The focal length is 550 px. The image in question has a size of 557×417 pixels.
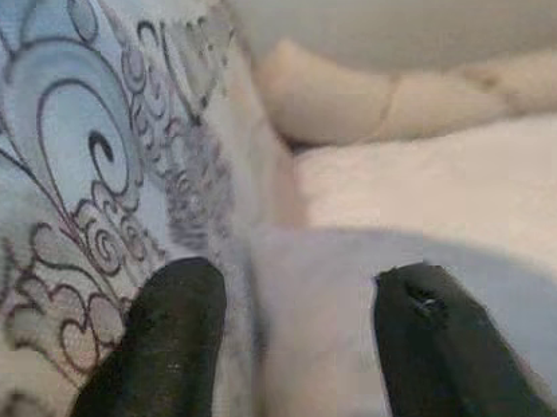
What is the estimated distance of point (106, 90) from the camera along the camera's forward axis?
0.552ft

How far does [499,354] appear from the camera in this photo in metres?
0.07

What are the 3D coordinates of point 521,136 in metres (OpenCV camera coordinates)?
(0.413, -0.122, 0.958)

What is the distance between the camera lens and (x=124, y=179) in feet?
0.54

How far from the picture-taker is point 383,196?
0.81 m

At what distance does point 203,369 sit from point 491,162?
879 millimetres

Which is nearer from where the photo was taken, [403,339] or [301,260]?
[403,339]

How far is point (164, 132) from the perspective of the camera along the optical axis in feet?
0.75

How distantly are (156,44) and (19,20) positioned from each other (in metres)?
0.14

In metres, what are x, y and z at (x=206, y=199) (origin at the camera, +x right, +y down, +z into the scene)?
(-0.038, -0.004, 0.288)

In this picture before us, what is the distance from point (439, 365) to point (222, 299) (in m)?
0.04

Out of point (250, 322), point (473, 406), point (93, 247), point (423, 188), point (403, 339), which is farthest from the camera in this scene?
point (423, 188)

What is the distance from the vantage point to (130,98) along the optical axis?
0.19 metres

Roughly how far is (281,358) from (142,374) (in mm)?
214

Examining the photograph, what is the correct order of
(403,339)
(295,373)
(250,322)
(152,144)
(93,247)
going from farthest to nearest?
(250,322), (295,373), (152,144), (93,247), (403,339)

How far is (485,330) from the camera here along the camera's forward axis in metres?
0.07

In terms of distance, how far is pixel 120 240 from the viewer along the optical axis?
0.474 ft

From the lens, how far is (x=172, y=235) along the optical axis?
196 mm

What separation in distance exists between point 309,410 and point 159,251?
10.2 cm

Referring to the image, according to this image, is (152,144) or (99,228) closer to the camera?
(99,228)

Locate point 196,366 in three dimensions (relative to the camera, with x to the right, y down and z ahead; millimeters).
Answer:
(-11, 21, 70)

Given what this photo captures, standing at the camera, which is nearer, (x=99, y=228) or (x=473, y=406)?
(x=473, y=406)
